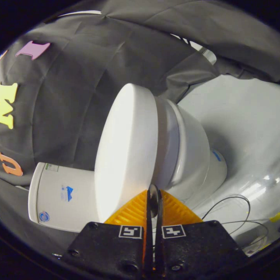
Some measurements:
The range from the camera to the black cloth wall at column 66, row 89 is 70.0cm.
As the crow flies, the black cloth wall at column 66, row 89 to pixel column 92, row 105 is 26.8cm.
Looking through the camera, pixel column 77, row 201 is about 40.6cm away.
